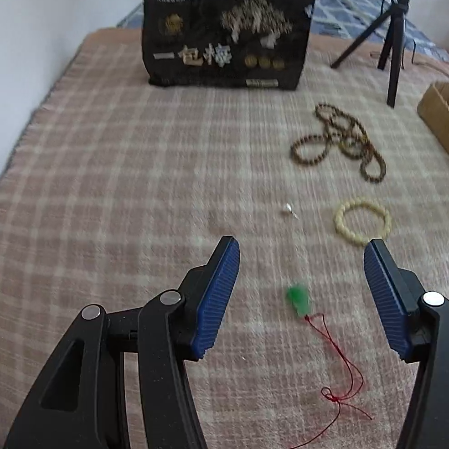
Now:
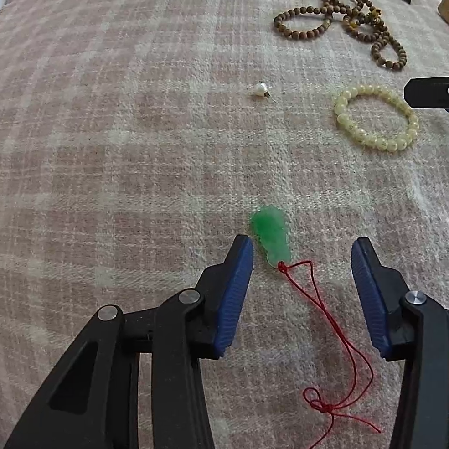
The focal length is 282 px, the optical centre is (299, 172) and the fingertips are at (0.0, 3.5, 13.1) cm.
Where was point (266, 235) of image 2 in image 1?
[296, 299]
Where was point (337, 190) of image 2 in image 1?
[337, 272]
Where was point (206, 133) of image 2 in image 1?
[255, 240]
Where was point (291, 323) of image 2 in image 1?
[312, 349]
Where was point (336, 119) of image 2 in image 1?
[335, 226]
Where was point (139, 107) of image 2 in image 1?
[207, 221]
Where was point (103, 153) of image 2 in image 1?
[189, 253]
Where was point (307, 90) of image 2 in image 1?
[316, 206]
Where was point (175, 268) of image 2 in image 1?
[244, 321]
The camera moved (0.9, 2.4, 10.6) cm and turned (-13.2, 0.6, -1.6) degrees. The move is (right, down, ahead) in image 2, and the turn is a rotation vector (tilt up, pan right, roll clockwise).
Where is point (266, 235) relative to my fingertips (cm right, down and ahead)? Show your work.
Same point in image 1: (296, 299)
Lens distortion: large, but it mostly cancels out here
Corrected for the turn = (296, 299) rotated by (13.2, -0.6, 1.6) degrees = (291, 227)
Shift in x = 291 − 266 = 25 px
Pixels from centre = 291 − 299 = -8 px
Depth = (focal length × move right − pixels from centre × move ahead) / shift = (282 × 0.9 − (-8) × 10.6) / 25 = (253.8 − (-84.8)) / 25 = 338.6 / 25 = 13.5 cm
Right of the camera = (x − centre x) × depth / focal length = (266 − 299) × 13.5 / 282 = -1.6 cm
Down from the camera = (y − centre y) × depth / focal length = (235 − 172) × 13.5 / 282 = 3.0 cm
From the fingertips = (right, down, depth) − fingertips = (-1.6, 3.0, 13.5) − (0.0, 3.5, 13.1) = (-1.6, -0.5, 0.4) cm
Between the fingers? maybe
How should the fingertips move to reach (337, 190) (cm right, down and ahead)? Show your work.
Same point in image 1: (337, 272)
Lens distortion: too large to triangulate
Depth by eye ≈ 15.7 cm
Right of the camera = (x − centre x) × depth / focal length = (337 − 299) × 15.7 / 282 = 2.1 cm
Down from the camera = (y − centre y) × depth / focal length = (190 − 172) × 15.7 / 282 = 1.0 cm
From the fingertips = (right, down, depth) − fingertips = (2.1, 1.0, 15.7) − (0.0, 3.5, 13.1) = (2.1, -2.5, 2.6) cm
Between the fingers? no
